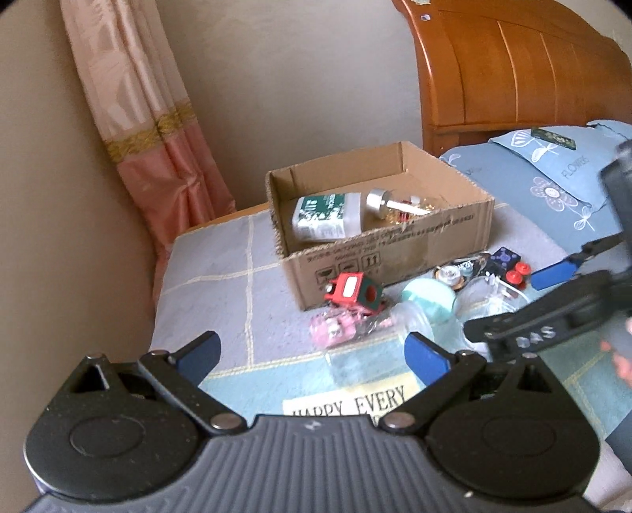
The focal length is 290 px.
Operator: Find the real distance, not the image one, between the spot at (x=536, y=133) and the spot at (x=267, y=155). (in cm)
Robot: Around 90.1 centimetres.
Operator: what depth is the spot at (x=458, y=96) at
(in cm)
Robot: Around 71.6 centimetres.
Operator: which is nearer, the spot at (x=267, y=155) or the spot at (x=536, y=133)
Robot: The spot at (x=536, y=133).
